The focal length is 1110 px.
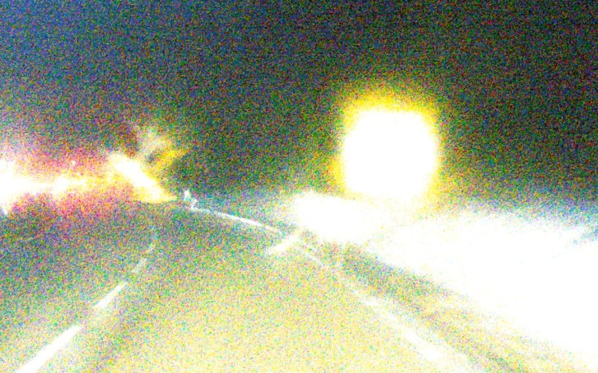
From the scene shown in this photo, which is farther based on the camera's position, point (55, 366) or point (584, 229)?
point (584, 229)

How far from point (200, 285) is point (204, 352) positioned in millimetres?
7127

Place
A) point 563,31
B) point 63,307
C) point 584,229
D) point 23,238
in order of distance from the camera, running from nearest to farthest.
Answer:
point 63,307 → point 584,229 → point 563,31 → point 23,238

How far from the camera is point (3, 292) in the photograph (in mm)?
15923

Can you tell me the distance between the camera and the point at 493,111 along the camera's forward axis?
2696 centimetres

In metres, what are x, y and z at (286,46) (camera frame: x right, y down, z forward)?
(-0.30, -3.24, 26.93)

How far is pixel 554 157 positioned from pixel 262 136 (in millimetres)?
6940

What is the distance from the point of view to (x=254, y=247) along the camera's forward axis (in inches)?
1070

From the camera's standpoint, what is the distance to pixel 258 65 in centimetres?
2707

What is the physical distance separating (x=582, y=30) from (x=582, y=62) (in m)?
0.67

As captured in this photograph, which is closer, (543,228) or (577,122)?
(543,228)

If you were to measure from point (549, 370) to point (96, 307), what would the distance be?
682 cm

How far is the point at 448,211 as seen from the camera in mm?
26983

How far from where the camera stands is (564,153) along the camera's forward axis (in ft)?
81.9

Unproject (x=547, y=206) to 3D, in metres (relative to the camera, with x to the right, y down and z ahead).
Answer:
(4.58, 0.36, 20.63)

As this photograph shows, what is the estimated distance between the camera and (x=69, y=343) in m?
10.9

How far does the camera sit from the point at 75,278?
1850 centimetres

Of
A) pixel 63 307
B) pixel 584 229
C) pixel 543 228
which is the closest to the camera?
pixel 63 307

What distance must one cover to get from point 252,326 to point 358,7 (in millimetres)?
15790

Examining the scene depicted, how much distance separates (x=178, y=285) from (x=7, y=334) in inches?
222

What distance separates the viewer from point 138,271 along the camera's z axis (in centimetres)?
2050

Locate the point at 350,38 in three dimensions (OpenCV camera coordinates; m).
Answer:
(1.25, -3.43, 27.08)

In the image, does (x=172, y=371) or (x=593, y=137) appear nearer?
(x=172, y=371)
